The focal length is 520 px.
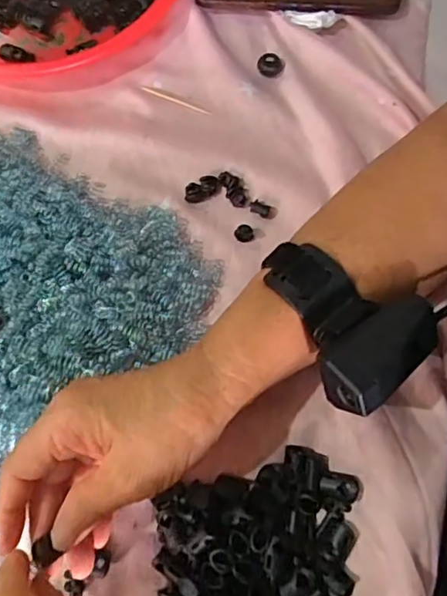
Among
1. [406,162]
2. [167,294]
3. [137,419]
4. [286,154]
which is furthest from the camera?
[286,154]

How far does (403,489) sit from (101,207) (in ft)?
0.825

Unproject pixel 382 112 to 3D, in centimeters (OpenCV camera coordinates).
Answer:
(11.8, -13.8, 38.2)

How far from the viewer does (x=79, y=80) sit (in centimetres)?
39.2

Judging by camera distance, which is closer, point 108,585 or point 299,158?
point 108,585

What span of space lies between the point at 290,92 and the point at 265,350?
213 mm

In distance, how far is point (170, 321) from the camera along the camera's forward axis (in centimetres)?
34.6

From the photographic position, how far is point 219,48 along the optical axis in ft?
1.301

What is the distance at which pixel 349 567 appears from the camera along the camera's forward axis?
12.81 inches

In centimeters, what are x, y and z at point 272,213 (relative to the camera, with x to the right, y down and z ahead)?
(3.4, -6.1, 37.2)

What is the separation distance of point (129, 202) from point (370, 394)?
203 mm

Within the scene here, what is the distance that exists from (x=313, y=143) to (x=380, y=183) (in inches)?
3.49

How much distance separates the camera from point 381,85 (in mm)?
386

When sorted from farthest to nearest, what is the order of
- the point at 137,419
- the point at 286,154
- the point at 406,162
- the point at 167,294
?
1. the point at 286,154
2. the point at 167,294
3. the point at 406,162
4. the point at 137,419

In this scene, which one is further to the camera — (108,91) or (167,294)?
(108,91)

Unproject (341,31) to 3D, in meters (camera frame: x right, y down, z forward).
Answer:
(0.096, -0.216, 0.403)

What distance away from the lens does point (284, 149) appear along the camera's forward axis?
38.2 cm

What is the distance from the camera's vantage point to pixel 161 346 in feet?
1.124

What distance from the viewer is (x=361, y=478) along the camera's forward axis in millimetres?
326

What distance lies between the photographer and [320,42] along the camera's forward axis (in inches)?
15.63

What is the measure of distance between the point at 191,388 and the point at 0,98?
280 millimetres

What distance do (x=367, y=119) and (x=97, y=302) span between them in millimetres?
238

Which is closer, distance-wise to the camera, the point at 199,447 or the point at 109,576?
the point at 199,447
